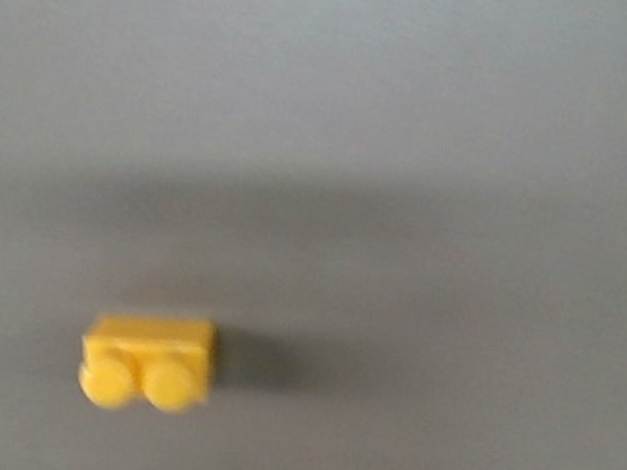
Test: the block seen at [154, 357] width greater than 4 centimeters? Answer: Yes
